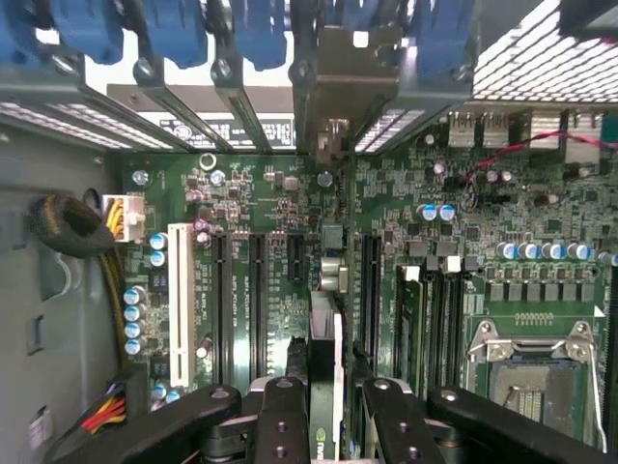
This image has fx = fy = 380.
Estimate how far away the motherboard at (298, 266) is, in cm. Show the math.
True size ~ 27.2 cm
Opposite edges: (127, 252), (609, 293)
Size in pixels = sqrt((609 - 127)**2 + (293 - 252)**2) = 484 px
Depth = focal length * true size / size in pixels = 380 * 27.2 / 484 = 21.4 cm
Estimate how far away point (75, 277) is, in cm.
17.3
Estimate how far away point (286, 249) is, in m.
0.210
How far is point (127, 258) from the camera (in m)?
0.207
